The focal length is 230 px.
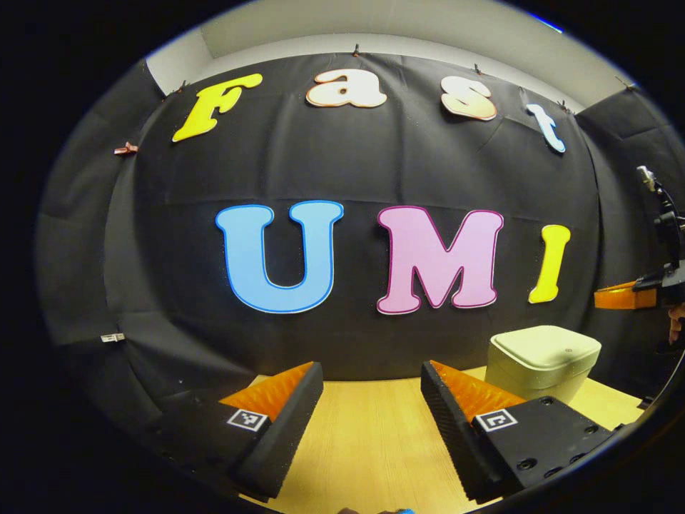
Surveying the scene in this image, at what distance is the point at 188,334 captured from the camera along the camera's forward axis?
0.56m

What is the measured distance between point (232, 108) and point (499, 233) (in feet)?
3.15

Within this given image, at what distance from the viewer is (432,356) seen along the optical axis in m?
0.61

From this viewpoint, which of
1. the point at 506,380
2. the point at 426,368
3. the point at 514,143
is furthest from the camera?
the point at 514,143

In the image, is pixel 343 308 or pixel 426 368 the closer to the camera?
pixel 426 368

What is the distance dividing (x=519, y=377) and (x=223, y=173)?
0.84 m

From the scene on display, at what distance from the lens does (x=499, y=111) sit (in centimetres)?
52.9

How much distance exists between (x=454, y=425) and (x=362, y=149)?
0.63 meters

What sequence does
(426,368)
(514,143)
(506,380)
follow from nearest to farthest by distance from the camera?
1. (426,368)
2. (506,380)
3. (514,143)

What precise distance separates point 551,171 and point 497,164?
0.28 meters

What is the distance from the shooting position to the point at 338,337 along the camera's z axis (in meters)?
0.61

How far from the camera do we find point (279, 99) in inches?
21.20

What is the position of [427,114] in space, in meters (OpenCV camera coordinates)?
(0.247, -0.509, 0.546)

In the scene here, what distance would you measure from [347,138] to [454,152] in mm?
307

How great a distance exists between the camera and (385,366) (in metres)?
0.62

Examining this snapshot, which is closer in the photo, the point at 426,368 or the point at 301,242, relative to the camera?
the point at 426,368

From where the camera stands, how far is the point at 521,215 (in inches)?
20.82

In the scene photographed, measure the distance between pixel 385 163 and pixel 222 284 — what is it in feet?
1.84

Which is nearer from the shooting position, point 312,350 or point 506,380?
point 506,380

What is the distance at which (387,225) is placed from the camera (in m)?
0.55

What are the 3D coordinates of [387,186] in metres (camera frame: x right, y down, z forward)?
(0.109, -0.203, 0.545)

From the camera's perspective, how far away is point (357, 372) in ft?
2.06

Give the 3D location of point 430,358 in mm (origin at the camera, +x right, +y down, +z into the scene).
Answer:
(266, 358, 608)
